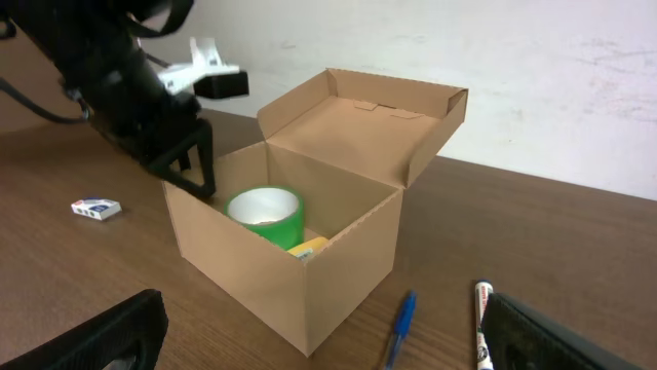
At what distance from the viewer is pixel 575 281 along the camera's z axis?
0.342m

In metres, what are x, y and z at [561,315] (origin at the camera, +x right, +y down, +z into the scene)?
(0.217, 0.121, 0.304)

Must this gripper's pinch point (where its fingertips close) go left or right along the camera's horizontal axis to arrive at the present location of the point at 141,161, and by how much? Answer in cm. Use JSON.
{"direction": "left", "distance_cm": 14.6}

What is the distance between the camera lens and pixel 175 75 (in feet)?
0.958

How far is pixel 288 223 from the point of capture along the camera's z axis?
34.6 cm

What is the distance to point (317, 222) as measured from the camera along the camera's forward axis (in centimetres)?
40.6

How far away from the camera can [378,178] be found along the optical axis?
326mm

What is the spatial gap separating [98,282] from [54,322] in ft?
0.163

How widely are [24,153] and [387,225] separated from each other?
721 mm

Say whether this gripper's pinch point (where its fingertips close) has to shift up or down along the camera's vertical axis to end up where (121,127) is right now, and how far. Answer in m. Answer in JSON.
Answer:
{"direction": "up", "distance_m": 0.079}

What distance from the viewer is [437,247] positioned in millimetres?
390

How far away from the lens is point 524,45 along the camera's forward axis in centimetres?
48.1

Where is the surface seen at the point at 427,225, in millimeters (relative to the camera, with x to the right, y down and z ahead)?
(132, 54, 430)

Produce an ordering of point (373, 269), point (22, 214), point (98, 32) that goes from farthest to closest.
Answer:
point (22, 214), point (373, 269), point (98, 32)

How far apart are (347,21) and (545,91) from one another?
345 millimetres

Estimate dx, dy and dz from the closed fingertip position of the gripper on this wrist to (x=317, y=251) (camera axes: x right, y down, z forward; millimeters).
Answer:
(-5, 11, 134)

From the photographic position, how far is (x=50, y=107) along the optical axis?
2.613 ft

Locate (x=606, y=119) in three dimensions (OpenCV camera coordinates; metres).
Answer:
(0.399, -0.091, 0.469)

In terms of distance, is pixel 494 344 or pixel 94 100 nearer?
pixel 494 344

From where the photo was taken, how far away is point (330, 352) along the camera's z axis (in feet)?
0.895

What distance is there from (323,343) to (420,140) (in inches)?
8.64

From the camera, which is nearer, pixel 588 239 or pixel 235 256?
pixel 235 256

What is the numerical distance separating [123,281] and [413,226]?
335 millimetres

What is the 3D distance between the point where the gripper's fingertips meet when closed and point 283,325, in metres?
0.198

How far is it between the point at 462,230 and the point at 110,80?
0.397 m

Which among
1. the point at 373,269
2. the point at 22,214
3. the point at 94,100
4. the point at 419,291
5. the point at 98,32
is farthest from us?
the point at 22,214

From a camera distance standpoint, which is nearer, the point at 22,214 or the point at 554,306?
the point at 554,306
